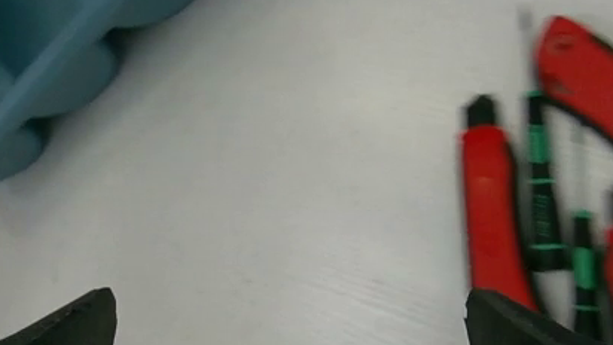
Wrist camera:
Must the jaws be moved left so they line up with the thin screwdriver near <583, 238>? no
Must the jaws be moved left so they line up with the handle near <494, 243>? no
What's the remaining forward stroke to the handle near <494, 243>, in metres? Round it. about 0.11 m
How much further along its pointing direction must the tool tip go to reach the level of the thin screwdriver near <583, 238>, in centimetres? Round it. about 11 cm
